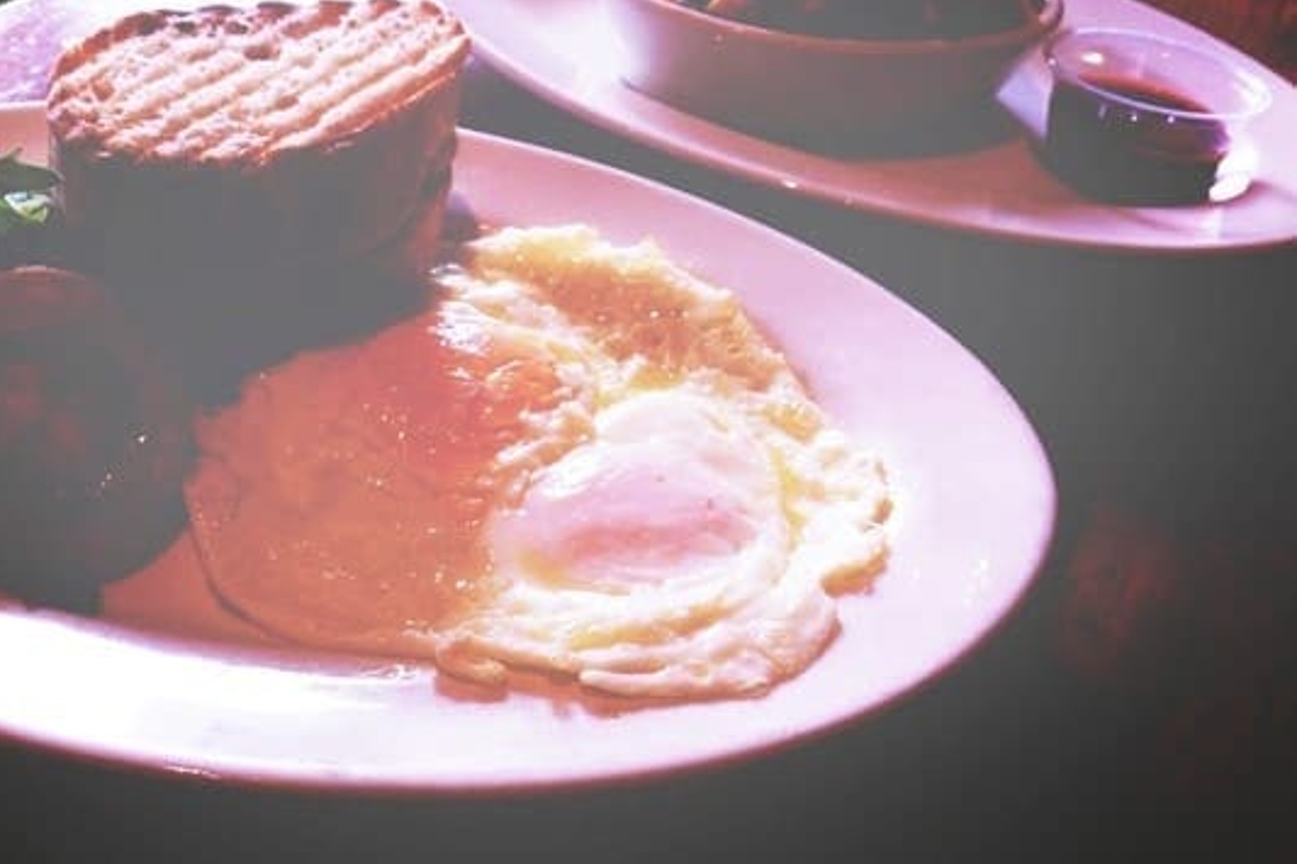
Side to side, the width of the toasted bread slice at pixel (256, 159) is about nine centimetres.
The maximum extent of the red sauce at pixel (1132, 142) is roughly five centimetres.
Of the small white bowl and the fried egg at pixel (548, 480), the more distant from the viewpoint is the small white bowl.
